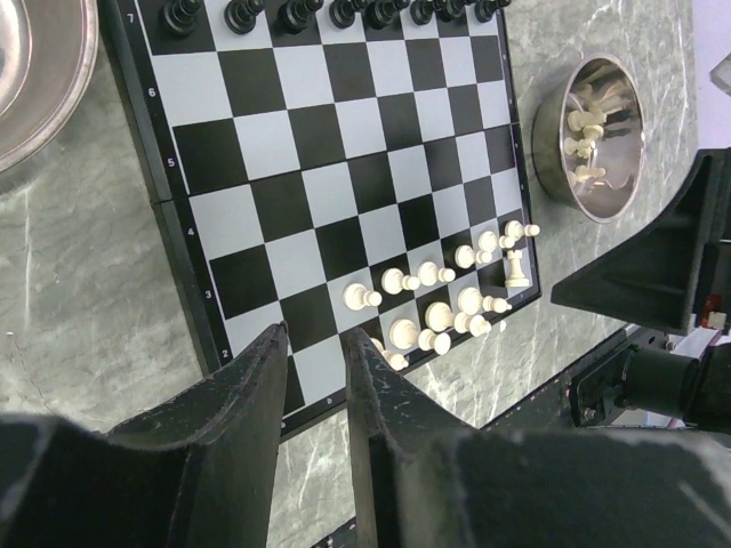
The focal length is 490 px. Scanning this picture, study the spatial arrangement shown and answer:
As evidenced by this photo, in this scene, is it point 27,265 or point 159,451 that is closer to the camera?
point 159,451

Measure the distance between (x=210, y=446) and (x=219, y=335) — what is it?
0.623 feet

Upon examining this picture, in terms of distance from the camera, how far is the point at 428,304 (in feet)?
1.094

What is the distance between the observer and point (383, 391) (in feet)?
0.307

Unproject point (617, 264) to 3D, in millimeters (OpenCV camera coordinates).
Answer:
(152, -6, 307)

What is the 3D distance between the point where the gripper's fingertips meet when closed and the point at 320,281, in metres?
0.131

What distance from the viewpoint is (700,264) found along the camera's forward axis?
27.1 cm

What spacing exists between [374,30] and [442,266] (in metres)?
0.154

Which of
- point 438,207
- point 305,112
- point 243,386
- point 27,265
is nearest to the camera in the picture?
point 243,386

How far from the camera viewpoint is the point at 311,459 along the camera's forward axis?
0.993 ft

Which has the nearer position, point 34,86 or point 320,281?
point 34,86

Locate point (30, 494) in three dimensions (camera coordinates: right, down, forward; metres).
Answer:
(-0.022, 0.014, 0.030)

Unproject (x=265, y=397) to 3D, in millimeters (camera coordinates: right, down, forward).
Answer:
(-22, 27, 107)

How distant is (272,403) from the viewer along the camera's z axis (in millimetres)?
116

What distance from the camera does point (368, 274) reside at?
0.300 meters

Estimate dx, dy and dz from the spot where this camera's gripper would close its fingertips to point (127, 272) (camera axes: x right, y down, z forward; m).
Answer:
(-0.099, -0.019, 0.081)

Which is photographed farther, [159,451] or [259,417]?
[259,417]

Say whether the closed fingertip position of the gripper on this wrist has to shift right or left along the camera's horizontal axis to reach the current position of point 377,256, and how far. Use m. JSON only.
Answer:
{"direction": "right", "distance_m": 0.022}

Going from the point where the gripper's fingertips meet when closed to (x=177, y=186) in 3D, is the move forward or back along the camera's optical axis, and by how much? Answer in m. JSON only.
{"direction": "forward", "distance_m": 0.078}

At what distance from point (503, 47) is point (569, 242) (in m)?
0.192

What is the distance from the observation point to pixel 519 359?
43.1 centimetres

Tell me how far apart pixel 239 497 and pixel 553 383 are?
0.435m

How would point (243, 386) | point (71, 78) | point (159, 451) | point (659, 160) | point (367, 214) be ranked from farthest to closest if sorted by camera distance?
1. point (659, 160)
2. point (367, 214)
3. point (71, 78)
4. point (243, 386)
5. point (159, 451)

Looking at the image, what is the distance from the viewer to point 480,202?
14.17 inches

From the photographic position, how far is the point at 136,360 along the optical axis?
9.22 inches

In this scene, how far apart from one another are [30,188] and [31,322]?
0.191 feet

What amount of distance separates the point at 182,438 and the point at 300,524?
27.0 centimetres
